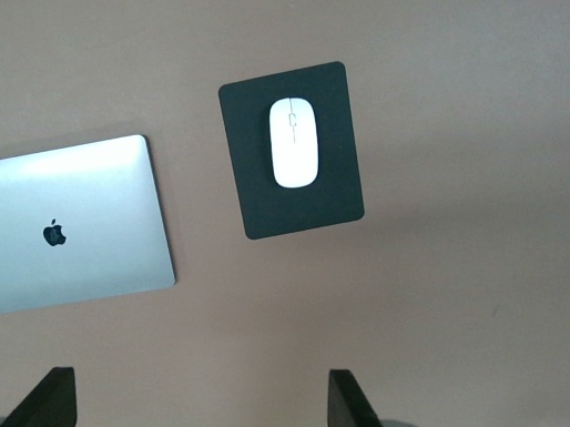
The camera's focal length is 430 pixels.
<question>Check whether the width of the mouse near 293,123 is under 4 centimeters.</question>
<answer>No</answer>
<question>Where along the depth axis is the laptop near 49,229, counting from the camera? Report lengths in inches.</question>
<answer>Roughly 23.0 inches.</answer>
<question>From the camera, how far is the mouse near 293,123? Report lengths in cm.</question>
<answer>That's 53.2 centimeters.</answer>
